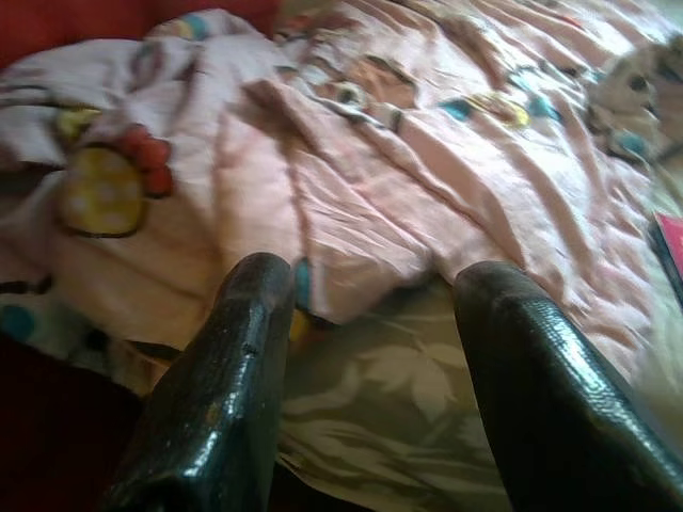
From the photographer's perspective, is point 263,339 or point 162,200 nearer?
point 263,339

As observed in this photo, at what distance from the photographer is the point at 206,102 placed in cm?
33.0

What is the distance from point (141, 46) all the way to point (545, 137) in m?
0.429

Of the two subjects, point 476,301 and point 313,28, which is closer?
point 476,301

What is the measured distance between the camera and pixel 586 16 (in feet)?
2.921

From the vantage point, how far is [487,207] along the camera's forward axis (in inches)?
13.56

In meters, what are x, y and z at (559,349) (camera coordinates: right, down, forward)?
(0.032, 0.014, 0.062)

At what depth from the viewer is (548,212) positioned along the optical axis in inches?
14.89

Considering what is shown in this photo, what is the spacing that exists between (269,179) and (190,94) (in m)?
0.104

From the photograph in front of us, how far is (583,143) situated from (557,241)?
0.169 metres

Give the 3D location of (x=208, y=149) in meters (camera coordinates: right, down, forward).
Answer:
(-0.093, -0.075, 0.303)

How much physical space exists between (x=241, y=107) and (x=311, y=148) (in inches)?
2.54

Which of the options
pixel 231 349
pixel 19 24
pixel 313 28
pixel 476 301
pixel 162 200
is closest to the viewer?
pixel 231 349

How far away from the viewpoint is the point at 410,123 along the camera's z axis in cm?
39.7

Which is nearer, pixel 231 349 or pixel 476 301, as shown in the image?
pixel 231 349

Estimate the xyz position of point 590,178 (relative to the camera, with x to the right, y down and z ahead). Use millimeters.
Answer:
(254, -77, 427)

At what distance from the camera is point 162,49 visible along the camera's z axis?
1.304ft

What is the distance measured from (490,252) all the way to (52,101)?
35.6cm

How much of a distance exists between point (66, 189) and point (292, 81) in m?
0.285

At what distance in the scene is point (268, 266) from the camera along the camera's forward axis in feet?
0.310

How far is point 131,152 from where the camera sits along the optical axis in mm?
294

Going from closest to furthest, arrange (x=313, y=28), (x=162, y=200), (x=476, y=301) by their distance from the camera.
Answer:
(x=476, y=301)
(x=162, y=200)
(x=313, y=28)

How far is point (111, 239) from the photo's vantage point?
288mm
